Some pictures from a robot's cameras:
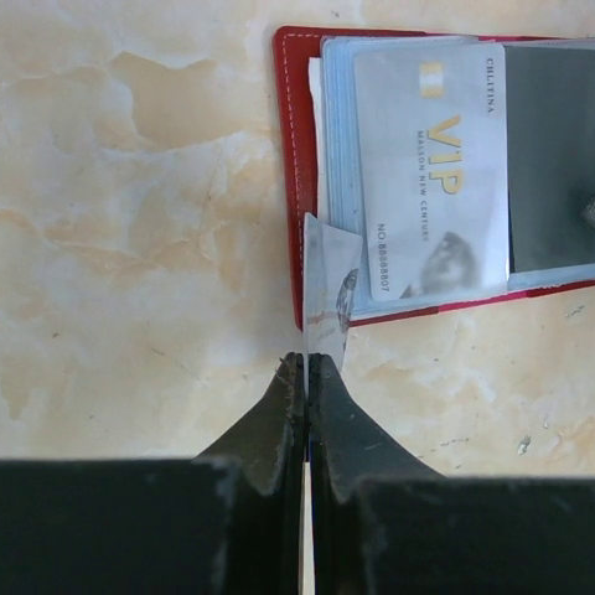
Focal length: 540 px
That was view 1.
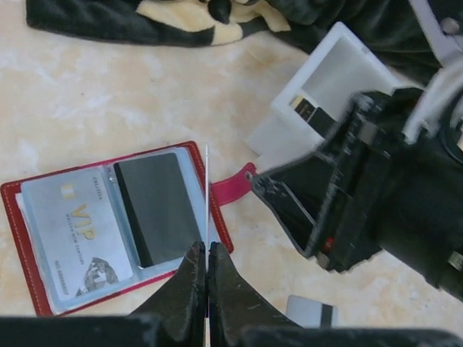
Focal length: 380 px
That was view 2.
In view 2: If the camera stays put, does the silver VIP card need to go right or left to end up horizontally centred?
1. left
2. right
2
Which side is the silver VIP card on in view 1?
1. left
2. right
2
